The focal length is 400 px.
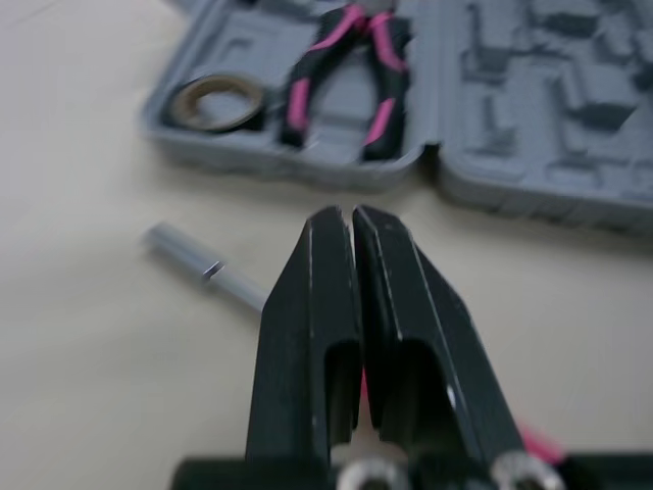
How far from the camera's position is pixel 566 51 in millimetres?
233

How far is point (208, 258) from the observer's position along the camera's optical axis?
16.9cm

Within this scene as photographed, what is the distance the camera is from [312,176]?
185mm

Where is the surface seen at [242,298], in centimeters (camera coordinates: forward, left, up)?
(16.3, 3.4, -2.2)

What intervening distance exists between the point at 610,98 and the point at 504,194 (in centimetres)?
9.0

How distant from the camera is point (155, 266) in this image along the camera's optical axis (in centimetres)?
17.6

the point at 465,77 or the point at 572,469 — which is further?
the point at 465,77

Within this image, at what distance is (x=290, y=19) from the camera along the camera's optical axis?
23.9cm

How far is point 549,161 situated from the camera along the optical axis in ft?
0.633

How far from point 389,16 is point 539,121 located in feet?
0.335

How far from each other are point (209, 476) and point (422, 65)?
22.1 cm

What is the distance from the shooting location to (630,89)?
212mm

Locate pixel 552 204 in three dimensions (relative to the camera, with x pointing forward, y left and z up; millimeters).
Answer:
(177, -101, 18)

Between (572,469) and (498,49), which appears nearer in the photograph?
(572,469)

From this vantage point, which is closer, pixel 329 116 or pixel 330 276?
pixel 330 276

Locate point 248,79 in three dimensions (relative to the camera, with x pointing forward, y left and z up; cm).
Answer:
(19.9, 3.9, 8.3)

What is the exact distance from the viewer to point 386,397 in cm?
6.4

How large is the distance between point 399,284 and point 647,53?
0.261m

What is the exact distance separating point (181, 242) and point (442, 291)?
13.7cm

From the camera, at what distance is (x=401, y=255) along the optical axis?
7.0cm

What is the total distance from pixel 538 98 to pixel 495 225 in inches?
3.45
